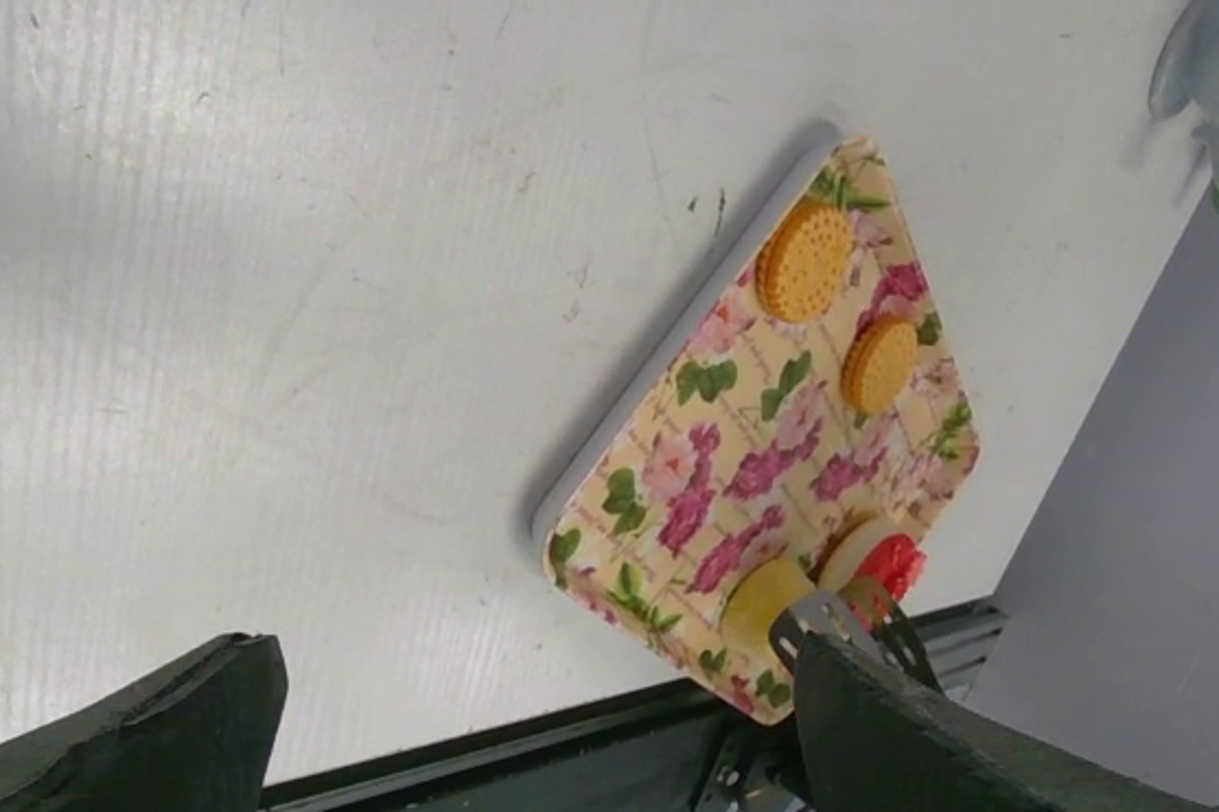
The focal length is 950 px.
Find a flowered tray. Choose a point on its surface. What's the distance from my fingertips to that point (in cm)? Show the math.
Where the fingertips would meet: pixel (531, 655), depth ≈ 14.9 cm
Flowered tray: pixel (729, 480), depth ≈ 44.0 cm
Forward = object depth - fingertip depth = 44.0 - 14.9 = 29.1 cm
Right of the fingertips ≈ 8.8 cm
Down from the fingertips ≈ -4.5 cm
Total distance = sqrt(forward^2 + right^2 + down^2) = sqrt(29.1^2 + 8.8^2 + (-4.5)^2) = 30.7 cm
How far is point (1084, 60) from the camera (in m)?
0.465
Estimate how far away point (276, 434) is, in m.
0.283
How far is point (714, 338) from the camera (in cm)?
38.4
